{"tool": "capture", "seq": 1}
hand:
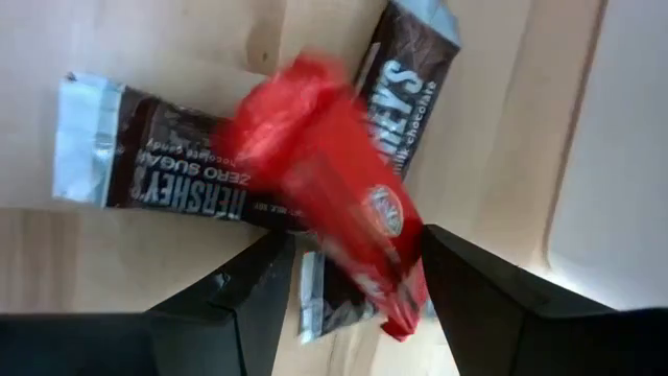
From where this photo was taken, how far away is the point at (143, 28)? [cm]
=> ~8.1 cm
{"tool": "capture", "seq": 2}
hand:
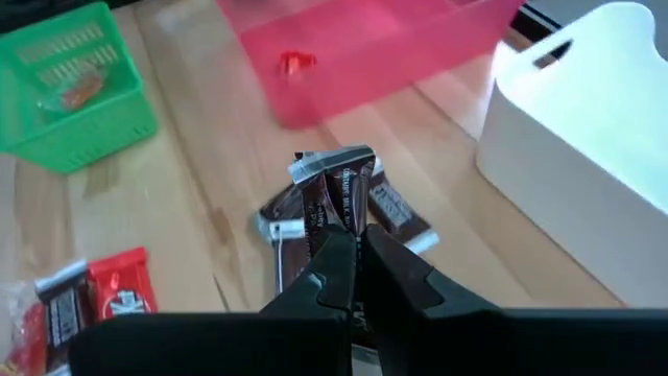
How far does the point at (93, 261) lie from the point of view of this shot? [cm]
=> ~23.3 cm
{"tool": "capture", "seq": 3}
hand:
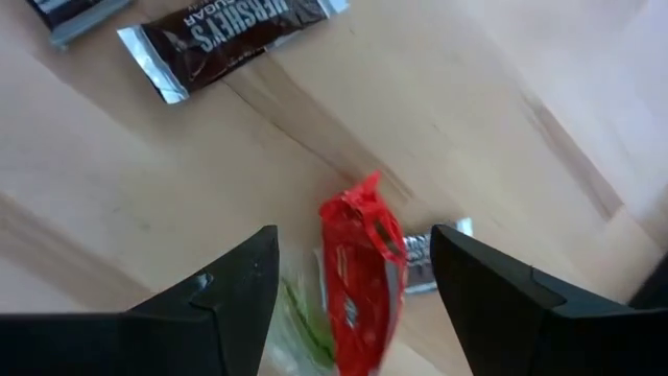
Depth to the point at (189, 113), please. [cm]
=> ~12.9 cm
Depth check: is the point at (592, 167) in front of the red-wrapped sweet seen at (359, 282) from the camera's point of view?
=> No
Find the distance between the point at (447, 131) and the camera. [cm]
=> ~15.3 cm
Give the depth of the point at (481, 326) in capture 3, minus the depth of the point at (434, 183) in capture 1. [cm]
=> -4.6 cm
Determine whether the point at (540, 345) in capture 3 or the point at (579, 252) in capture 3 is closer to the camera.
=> The point at (540, 345) in capture 3
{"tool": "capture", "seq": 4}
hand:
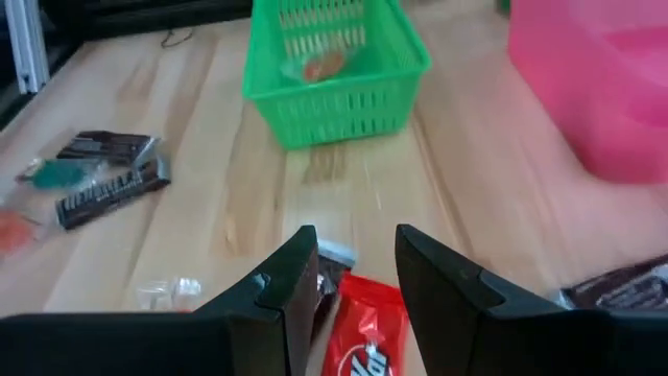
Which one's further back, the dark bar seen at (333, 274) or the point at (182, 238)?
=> The point at (182, 238)
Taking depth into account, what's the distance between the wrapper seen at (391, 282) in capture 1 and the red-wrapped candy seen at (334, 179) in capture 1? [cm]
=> ~3.6 cm
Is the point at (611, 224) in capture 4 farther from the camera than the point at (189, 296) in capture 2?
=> No
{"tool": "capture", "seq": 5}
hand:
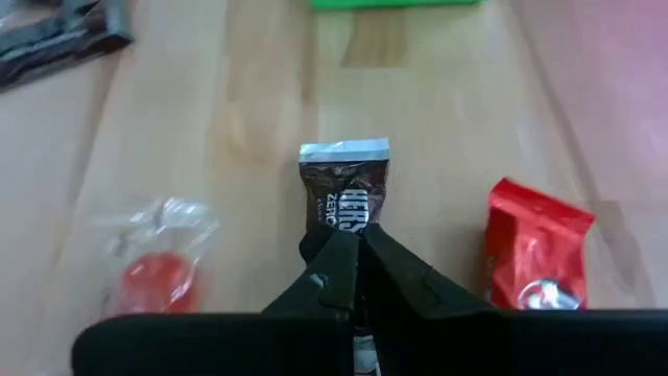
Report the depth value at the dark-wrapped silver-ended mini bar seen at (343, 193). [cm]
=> ~10.7 cm
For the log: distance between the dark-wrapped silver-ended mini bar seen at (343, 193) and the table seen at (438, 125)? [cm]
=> ~5.2 cm
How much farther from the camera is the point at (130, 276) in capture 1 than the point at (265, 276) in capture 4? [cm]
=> 2.3 cm
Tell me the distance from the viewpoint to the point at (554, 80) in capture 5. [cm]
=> ~14.1 cm
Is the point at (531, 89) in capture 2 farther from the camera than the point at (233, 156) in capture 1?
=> Yes
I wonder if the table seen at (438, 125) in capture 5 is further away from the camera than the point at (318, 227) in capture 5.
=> Yes
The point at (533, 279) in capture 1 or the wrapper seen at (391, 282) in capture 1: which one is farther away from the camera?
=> The wrapper seen at (391, 282) in capture 1
